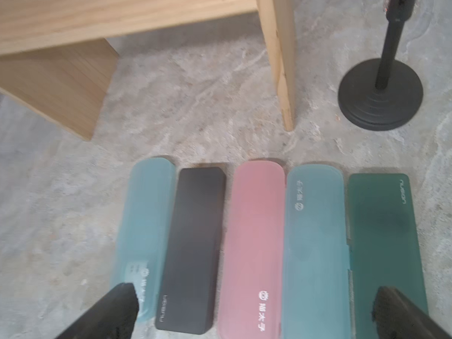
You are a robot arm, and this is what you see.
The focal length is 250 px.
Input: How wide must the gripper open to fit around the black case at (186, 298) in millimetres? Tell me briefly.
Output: About 74 millimetres.
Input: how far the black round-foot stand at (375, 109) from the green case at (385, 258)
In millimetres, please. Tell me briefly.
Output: Roughly 184 millimetres.
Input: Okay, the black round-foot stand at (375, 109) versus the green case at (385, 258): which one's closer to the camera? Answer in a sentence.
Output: The green case is closer.
